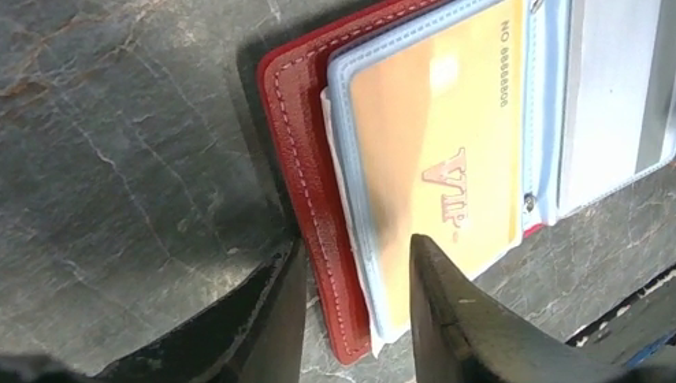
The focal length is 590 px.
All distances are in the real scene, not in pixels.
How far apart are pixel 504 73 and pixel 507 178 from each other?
0.04 meters

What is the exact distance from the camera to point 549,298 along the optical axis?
9.85 inches

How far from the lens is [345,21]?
4.95 inches

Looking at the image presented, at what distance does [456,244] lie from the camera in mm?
174

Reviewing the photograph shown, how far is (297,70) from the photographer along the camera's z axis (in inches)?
4.87

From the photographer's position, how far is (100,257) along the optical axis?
0.12 metres

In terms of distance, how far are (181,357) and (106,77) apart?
5.5 cm

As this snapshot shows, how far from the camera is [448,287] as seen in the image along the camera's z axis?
0.347 feet

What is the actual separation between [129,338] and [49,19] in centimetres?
7.3

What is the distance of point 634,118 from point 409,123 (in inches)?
3.92

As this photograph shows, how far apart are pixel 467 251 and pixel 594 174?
0.06 metres

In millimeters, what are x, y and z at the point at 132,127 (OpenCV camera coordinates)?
(-39, -12, 114)

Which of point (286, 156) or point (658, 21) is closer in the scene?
point (286, 156)

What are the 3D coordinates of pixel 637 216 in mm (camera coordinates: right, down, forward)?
(136, 12, 263)

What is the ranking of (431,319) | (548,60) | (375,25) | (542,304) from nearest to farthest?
(431,319) → (375,25) → (548,60) → (542,304)

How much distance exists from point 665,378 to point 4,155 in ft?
0.34

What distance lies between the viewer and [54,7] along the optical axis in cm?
9.7

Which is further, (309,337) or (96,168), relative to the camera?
(309,337)

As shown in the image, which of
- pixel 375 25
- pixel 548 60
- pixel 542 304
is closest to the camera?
pixel 375 25

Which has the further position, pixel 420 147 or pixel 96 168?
pixel 420 147

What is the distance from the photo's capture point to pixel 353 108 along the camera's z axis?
5.12 inches

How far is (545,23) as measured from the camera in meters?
0.15

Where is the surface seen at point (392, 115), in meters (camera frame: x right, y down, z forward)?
(0.013, -0.018, 0.137)
